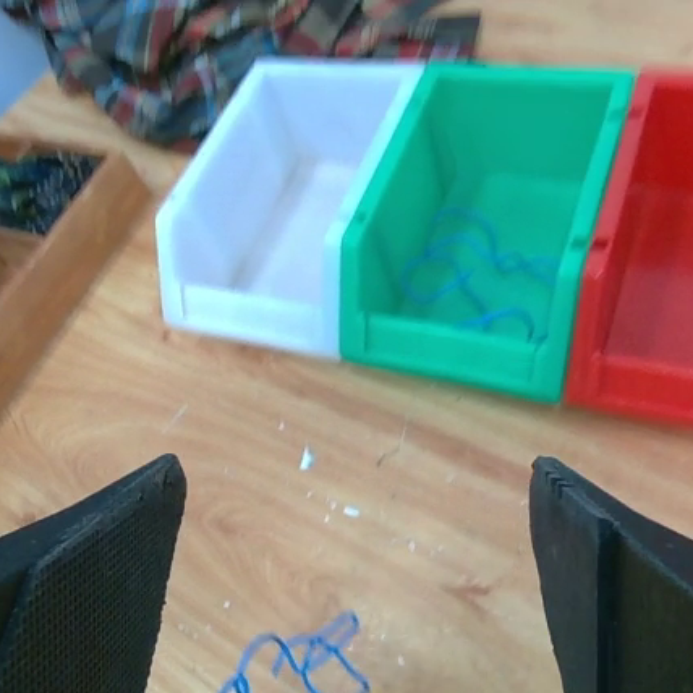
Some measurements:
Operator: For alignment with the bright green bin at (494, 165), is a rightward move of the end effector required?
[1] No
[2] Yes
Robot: [2] Yes
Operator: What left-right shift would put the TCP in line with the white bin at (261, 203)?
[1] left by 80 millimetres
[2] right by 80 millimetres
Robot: [1] left by 80 millimetres
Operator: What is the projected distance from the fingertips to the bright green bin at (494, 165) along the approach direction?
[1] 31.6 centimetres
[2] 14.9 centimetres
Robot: [1] 31.6 centimetres
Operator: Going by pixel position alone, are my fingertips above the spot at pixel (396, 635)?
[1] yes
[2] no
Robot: [1] yes
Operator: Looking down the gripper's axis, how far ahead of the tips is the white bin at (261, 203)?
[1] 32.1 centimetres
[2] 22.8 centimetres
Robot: [1] 32.1 centimetres
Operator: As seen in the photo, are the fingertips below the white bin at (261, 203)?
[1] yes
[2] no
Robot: [1] yes
